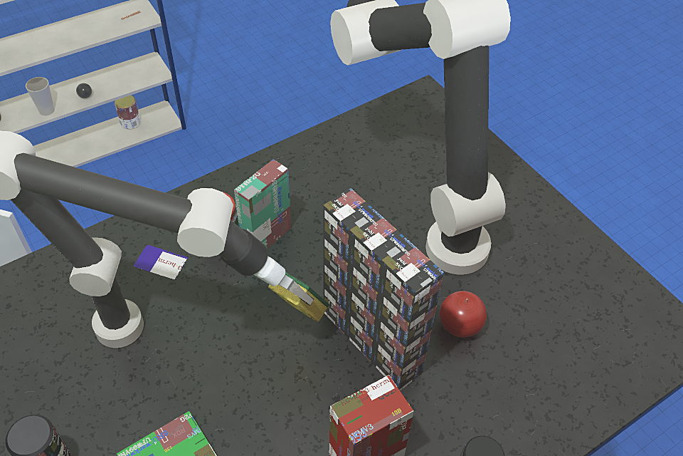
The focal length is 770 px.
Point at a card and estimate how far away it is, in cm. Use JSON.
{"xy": [161, 261], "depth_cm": 143.0}
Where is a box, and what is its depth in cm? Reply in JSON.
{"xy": [265, 203], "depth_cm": 135.7}
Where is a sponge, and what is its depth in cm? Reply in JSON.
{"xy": [296, 301], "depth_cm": 116.9}
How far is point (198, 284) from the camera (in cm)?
140.1
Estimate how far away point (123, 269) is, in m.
1.418
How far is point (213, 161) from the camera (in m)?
2.734
